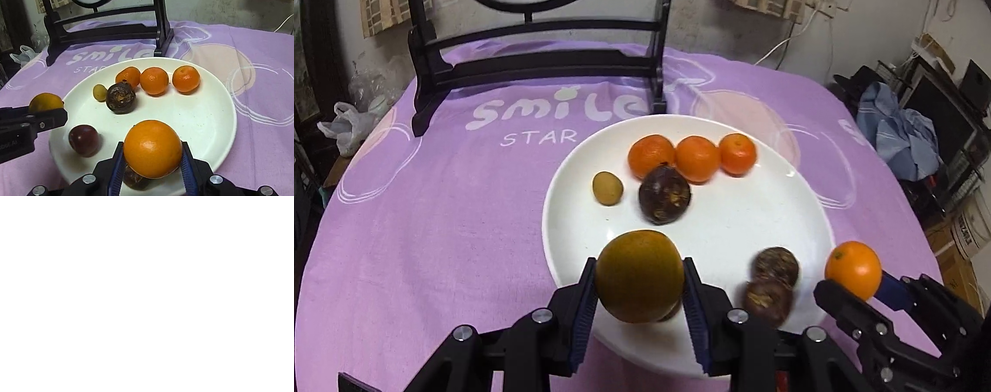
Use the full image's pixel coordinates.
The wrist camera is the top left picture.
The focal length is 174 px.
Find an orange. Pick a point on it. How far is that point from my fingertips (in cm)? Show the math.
Where the fingertips would meet: at (154, 150), depth ≈ 12.9 cm
Orange: at (153, 148), depth ≈ 9.5 cm
Ahead = object depth - fingertip depth = 9.5 - 12.9 = -3.4 cm
Right of the fingertips ≈ -0.1 cm
Down from the fingertips ≈ -1.1 cm
Total distance = √(ahead² + right² + down²) = √((-3.4)² + (-0.1)² + (-1.1)²) = 3.6 cm
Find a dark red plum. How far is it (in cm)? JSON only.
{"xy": [84, 141], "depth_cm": 18.9}
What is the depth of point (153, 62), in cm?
31.1
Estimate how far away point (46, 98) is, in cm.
15.7
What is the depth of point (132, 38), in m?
0.409
